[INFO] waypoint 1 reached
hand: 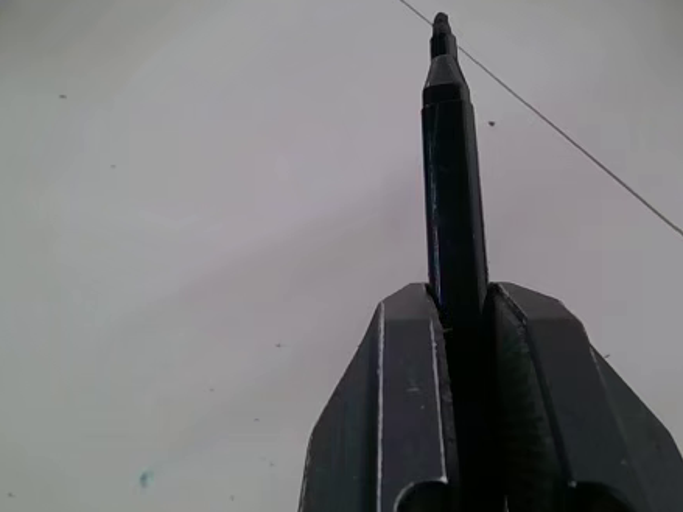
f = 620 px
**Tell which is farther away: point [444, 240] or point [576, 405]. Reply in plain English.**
Point [444, 240], I'd say.

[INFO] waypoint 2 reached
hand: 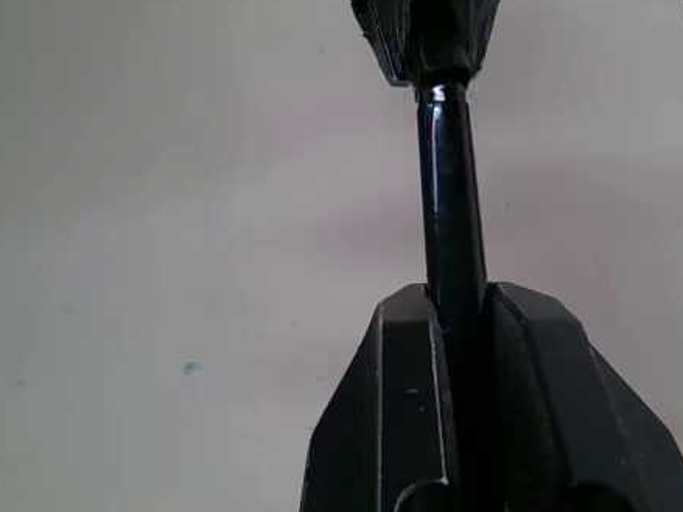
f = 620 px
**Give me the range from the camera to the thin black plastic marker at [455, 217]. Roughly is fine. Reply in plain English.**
Maybe 0.10 meters.

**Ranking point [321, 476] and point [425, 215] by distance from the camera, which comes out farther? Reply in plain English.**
Point [425, 215] is the more distant one.

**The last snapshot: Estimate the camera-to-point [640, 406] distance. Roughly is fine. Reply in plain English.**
The depth is 0.06 meters.

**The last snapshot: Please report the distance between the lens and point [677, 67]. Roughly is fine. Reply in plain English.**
Approximately 0.26 meters.

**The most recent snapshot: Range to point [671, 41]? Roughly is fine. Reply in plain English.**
That's 0.27 meters.

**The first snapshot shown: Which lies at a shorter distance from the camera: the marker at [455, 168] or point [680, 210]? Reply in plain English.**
The marker at [455, 168] is closer.

